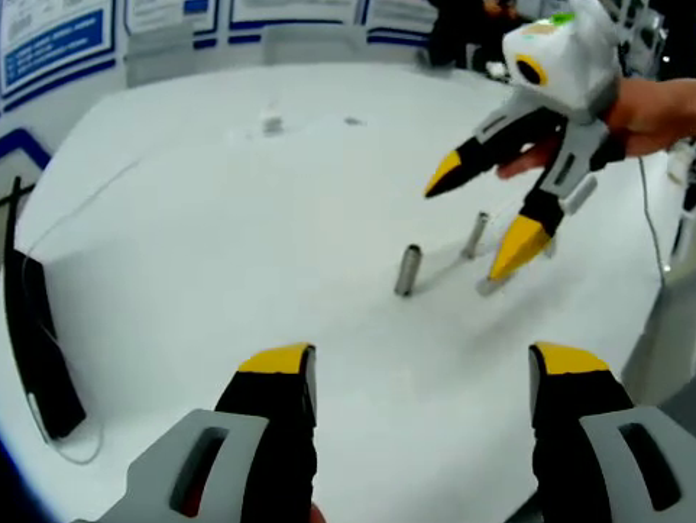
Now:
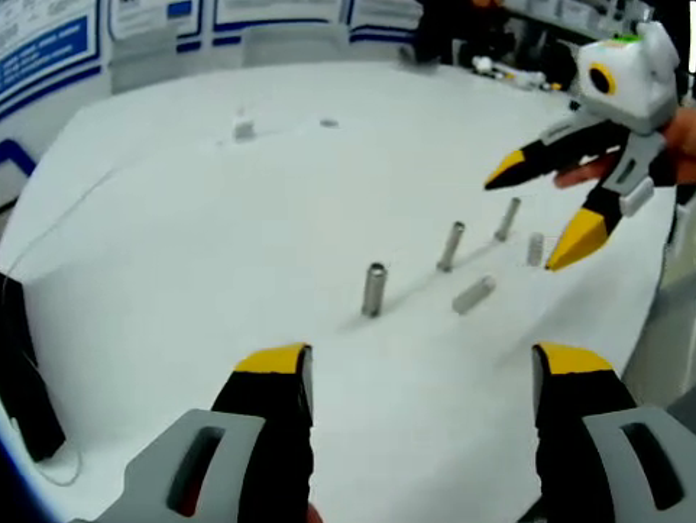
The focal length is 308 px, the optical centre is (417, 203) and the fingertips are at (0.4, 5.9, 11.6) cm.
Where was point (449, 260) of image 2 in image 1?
[472, 248]
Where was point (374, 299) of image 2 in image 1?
[408, 278]
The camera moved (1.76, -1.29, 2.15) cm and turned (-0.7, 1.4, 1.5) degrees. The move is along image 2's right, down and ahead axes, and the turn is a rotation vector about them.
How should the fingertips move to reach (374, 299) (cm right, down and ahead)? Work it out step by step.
Same point in image 1: (408, 278)
Lens distortion: too large to triangulate
Estimated depth ≈ 23.6 cm
Right of the camera ≈ -3.5 cm
Down from the camera ≈ 7.6 cm
Offset = (right, down, depth) - fingertips = (-3.5, 7.6, 23.6) - (0.4, 5.9, 11.6) = (-3.9, 1.7, 12.0) cm
Between the fingers? no
